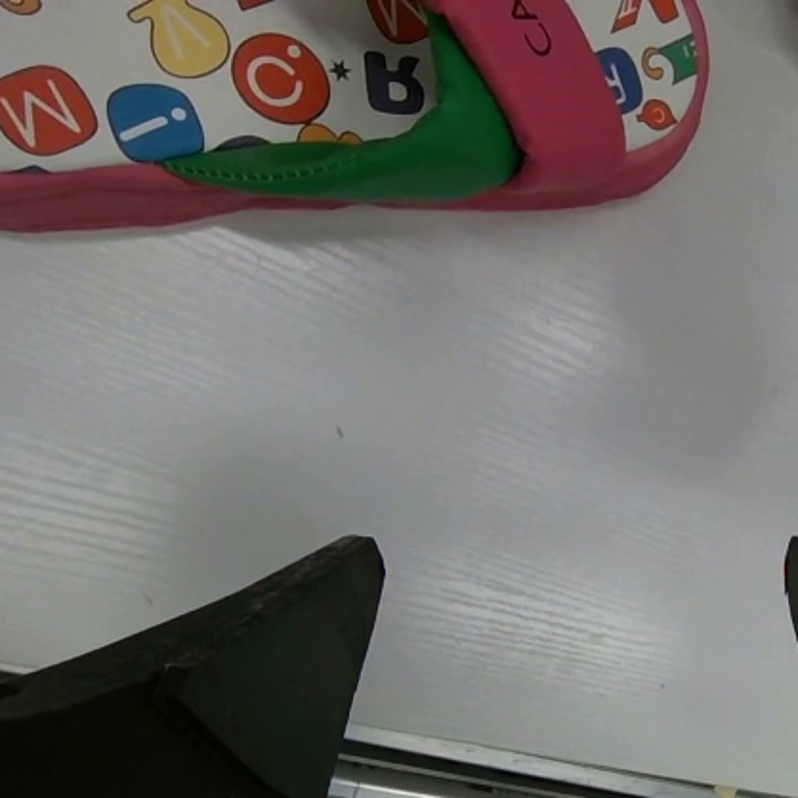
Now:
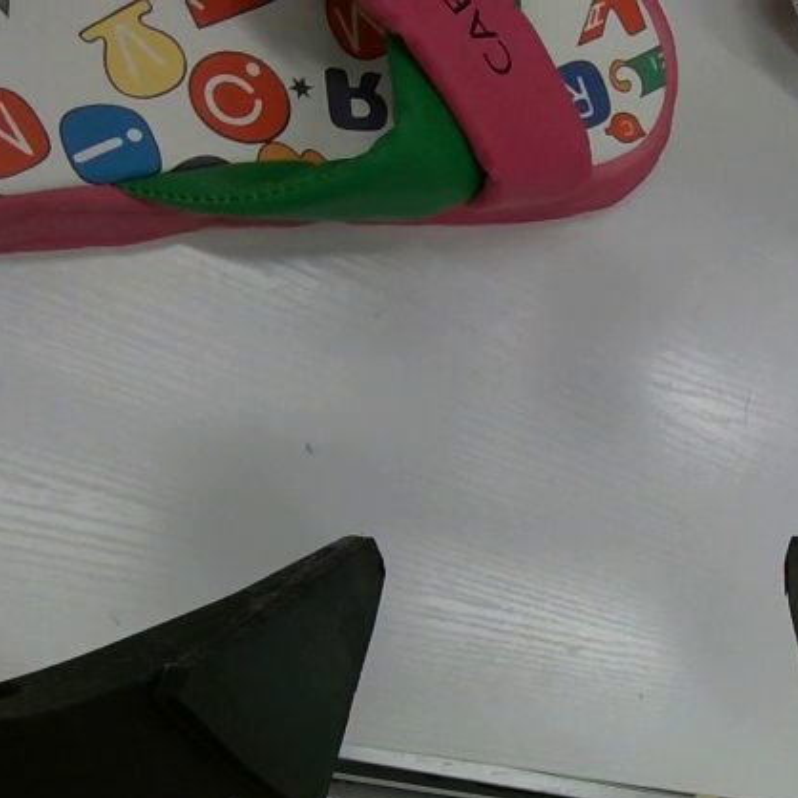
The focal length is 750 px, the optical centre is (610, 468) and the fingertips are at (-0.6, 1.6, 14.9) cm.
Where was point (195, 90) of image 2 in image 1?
[238, 71]
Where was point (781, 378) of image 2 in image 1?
out of view
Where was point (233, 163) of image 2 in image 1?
[274, 143]
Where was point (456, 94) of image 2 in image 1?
[497, 74]
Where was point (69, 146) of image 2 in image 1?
[116, 124]
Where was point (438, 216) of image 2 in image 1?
[472, 200]
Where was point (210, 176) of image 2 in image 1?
[253, 155]
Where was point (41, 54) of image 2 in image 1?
[89, 33]
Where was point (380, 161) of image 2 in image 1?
[422, 140]
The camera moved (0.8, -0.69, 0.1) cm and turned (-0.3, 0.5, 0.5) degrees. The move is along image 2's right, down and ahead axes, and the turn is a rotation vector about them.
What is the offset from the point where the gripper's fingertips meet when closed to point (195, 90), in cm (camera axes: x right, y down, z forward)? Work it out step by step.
In image 1: (238, 71)
Lens distortion: small
Corrected for the turn = (238, 71) rotated by (0.3, -0.5, -0.5) degrees = (225, 68)
Shift in x = 225 - 195 = 30 px
Pixels from centre = 225 - 610 = -385 px
Depth = (focal length * move right - pixels from centre * move ahead) / shift = (750 * 0.8 - (-385) * 0.1) / 30 = (600 - (-38.5)) / 30 = 638.5 / 30 = 21.3 cm
Right of the camera ≈ -12.0 cm
Down from the camera ≈ -10.9 cm
Offset = (right, down, depth) - fingertips = (-12.0, -10.9, 21.3) - (-0.6, 1.6, 14.9) = (-11.4, -12.5, 6.4) cm
Between the fingers? no
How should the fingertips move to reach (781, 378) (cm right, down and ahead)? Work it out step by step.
In image 1: out of view, so can't triangulate
Estimated depth ≈ 35.0 cm
Right of the camera = (x - centre x) * depth / focal length = (781 - 610) * 35.0 / 750 = 8.0 cm
Down from the camera = (y - centre y) * depth / focal length = (378 - 468) * 35.0 / 750 = -4.2 cm
Offset = (right, down, depth) - fingertips = (8.0, -4.2, 35.0) - (-0.6, 1.6, 14.9) = (8.6, -5.8, 20.1) cm
Between the fingers? no
